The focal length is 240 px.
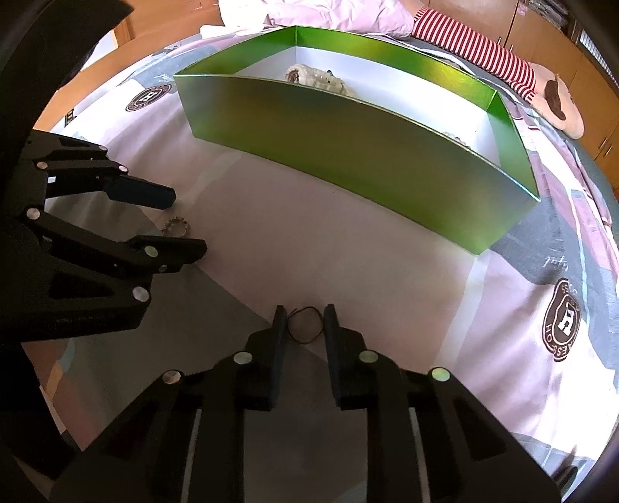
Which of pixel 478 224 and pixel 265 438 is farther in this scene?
pixel 478 224

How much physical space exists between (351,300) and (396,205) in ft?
0.238

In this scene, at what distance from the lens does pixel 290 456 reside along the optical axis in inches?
3.60

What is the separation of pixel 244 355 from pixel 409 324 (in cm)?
9.5

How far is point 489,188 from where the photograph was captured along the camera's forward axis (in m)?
0.100

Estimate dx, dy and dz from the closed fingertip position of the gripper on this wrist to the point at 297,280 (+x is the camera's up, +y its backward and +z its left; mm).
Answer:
(20, -7, 6)

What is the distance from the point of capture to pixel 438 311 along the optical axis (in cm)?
12.8

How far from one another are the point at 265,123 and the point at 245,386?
153 millimetres

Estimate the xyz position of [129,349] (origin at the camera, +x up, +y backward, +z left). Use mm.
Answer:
(-62, -111, 112)

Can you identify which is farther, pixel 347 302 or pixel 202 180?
pixel 202 180

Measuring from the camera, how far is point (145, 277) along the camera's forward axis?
8.5 centimetres

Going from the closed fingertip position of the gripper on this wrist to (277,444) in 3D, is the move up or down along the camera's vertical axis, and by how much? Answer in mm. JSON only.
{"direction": "down", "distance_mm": 65}

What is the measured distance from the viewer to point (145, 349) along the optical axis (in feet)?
0.370

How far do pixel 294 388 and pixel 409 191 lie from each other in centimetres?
13.3

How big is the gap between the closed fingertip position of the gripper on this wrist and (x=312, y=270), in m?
0.028

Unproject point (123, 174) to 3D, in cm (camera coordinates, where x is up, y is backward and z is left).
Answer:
(4.9, -11.2, 11.5)

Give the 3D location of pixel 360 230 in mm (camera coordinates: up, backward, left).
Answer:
(14, -152, -35)

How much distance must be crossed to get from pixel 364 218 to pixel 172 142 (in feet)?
0.644

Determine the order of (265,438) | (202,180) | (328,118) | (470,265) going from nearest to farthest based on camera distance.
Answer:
(265,438) → (328,118) → (470,265) → (202,180)

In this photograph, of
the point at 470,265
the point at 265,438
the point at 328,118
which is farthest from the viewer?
the point at 470,265

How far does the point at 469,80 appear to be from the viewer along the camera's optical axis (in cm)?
17.2

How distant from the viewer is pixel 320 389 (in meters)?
0.110

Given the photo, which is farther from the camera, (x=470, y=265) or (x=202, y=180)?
(x=202, y=180)

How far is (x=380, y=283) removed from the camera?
0.136m

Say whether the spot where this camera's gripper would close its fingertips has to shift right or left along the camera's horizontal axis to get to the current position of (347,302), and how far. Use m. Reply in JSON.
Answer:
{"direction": "right", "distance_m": 0.022}

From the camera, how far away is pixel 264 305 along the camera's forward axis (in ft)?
0.424

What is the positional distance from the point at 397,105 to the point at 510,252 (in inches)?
8.01
